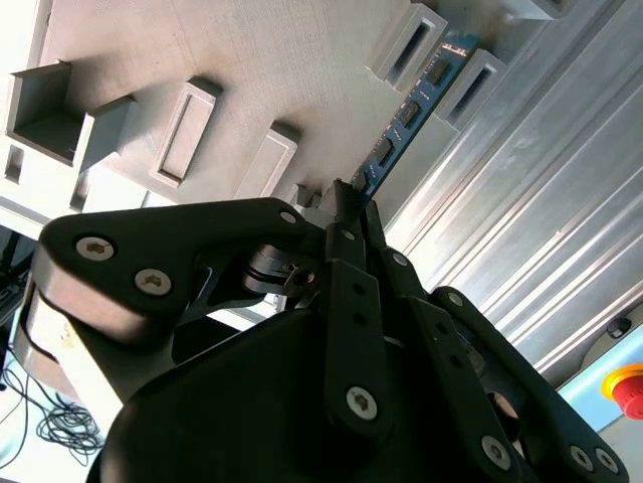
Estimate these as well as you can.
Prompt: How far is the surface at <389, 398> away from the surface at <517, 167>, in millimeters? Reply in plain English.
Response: I'd say 207 mm.

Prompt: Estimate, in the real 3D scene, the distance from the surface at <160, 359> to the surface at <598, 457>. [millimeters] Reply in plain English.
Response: The distance is about 94 mm.

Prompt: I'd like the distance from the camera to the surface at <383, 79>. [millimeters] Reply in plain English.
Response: Approximately 185 mm.

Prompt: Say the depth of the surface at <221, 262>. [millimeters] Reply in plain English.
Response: Maybe 100 mm.

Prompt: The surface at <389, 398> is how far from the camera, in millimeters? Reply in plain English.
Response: The camera is 70 mm from the surface at <389, 398>.

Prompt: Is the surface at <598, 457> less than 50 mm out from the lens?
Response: No

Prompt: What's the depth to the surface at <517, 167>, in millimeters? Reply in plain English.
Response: Around 234 mm.

